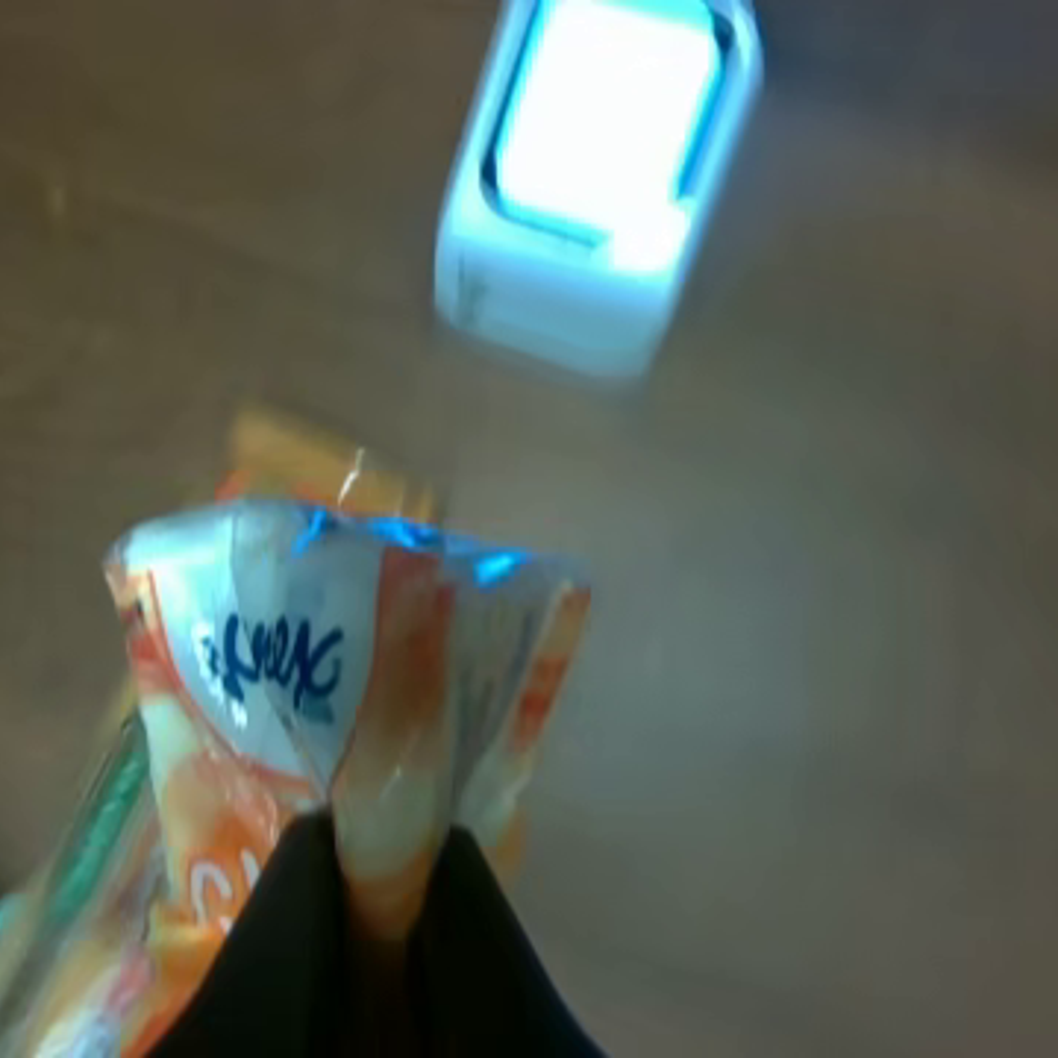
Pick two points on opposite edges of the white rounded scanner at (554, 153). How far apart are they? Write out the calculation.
Physical size ~ 8.9 cm
Endpoints: (469, 127), (713, 202)
Size in the image = sqrt((713 - 469)**2 + (202 - 127)**2) = 255 px
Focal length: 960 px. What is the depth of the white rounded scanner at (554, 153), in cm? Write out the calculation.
Distance = focal length * physical size / size in the image = 960 * 8.9 / 255 = 33.5 cm
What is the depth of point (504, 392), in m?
0.393
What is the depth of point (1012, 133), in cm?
39.8
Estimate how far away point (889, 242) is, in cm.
39.3
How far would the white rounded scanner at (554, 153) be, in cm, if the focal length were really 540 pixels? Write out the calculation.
Distance = focal length * physical size / size in the image = 540 * 8.9 / 255 = 18.8 cm
